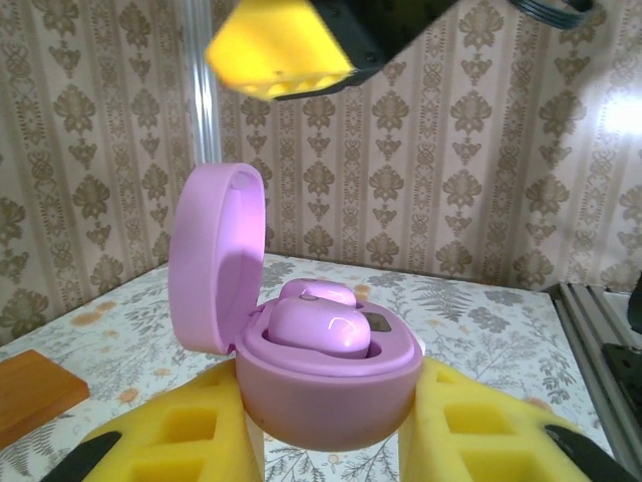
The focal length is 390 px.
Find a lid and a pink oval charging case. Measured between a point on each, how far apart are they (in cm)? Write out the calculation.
Lid: pixel (217, 246), depth ≈ 6.4 cm
Pink oval charging case: pixel (315, 401), depth ≈ 6.6 cm
Difference across the image ≈ 3.1 cm
Depth difference = 6.6 - 6.4 = 0.2 cm
Straight-line distance = √(difference across the image² + depth difference²) = √(3.1² + 0.2²) = 3.1 cm
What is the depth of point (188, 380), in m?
0.450
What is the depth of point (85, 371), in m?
0.462
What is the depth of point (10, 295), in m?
0.528
